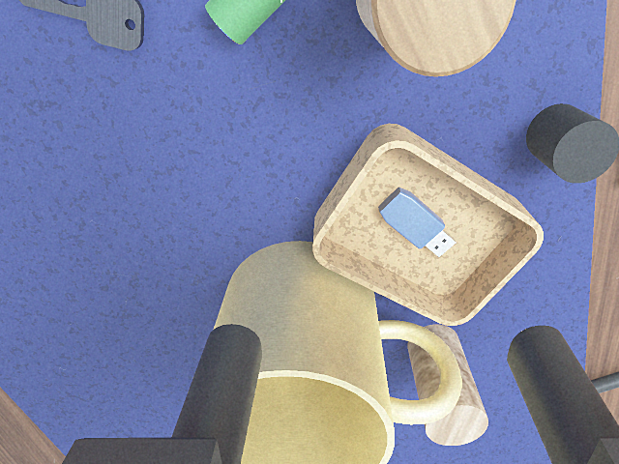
Question: How much is the distance from the tray @ column 397, row 259 to the plug @ column 416, row 221 in mm?
Answer: Close to 29 millimetres.

Question: what is distance of the tray @ column 397, row 259 to the camera
Measure in mm.
Answer: I'd estimate 228 millimetres.

Question: Is the plug @ column 416, row 221 farther from the camera than the key @ column 103, row 19?
Answer: Yes

Question: How far is the cylinder @ column 573, row 143 from where the picture was taken in mm?
Answer: It's 167 millimetres away.

Question: Need depth of the mug @ column 327, row 346 from the camera. Measure in mm.
Answer: About 165 millimetres from the camera.

